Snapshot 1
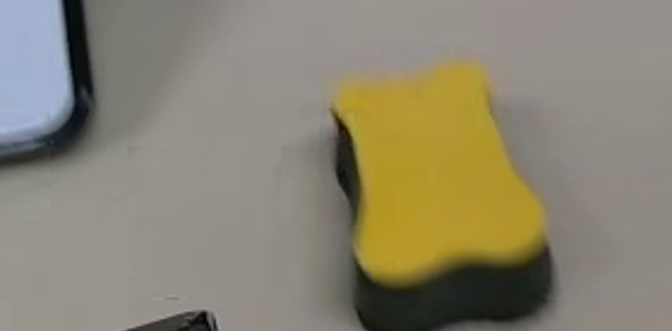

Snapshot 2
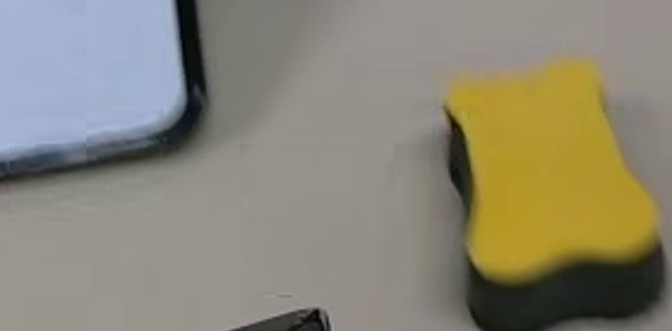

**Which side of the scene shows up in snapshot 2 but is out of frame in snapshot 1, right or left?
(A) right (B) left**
B

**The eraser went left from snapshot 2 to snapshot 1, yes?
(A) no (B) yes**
B

